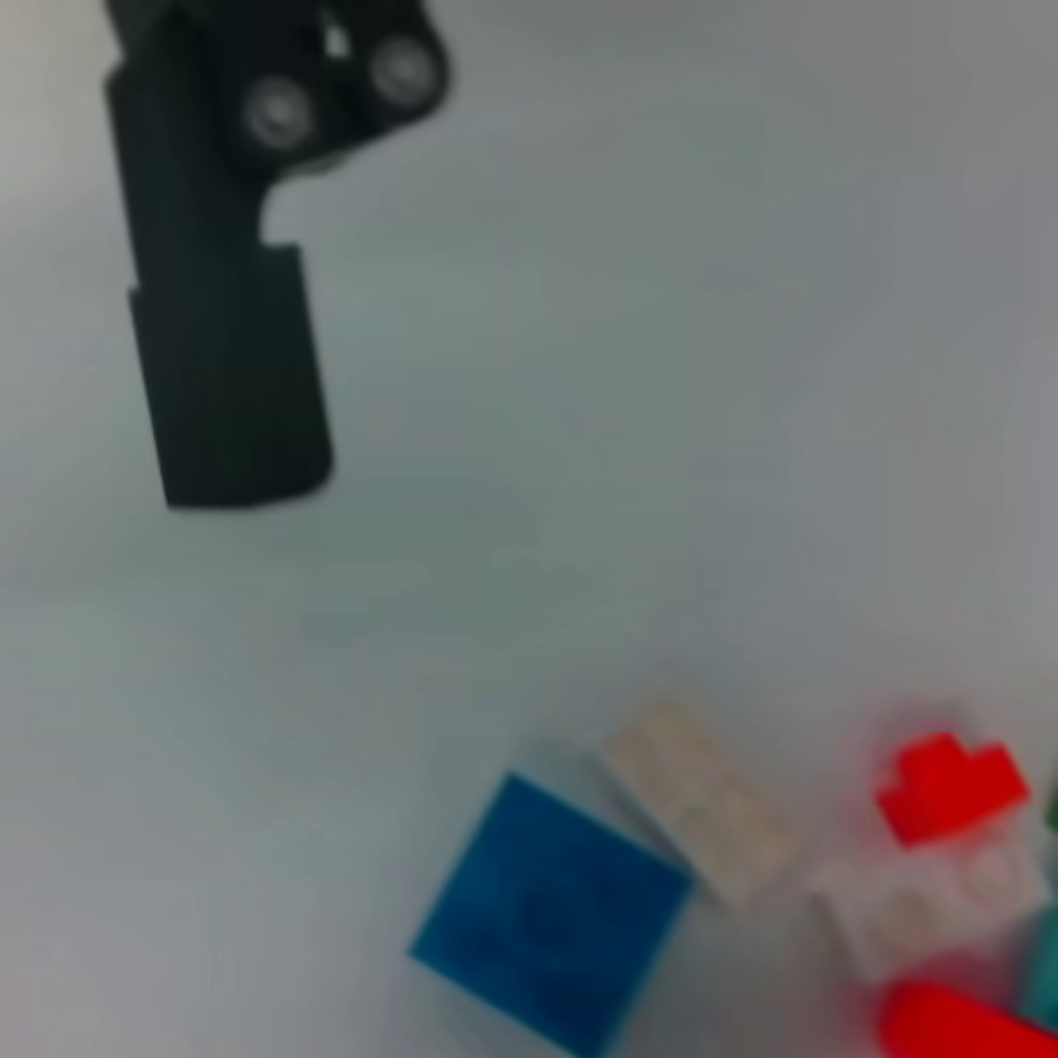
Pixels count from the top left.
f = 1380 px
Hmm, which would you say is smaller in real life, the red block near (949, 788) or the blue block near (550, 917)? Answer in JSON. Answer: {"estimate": "red block"}
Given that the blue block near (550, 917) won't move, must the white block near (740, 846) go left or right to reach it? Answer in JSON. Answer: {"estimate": "left"}
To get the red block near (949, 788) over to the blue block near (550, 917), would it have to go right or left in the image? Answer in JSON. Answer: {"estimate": "left"}
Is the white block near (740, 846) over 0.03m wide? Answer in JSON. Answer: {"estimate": false}
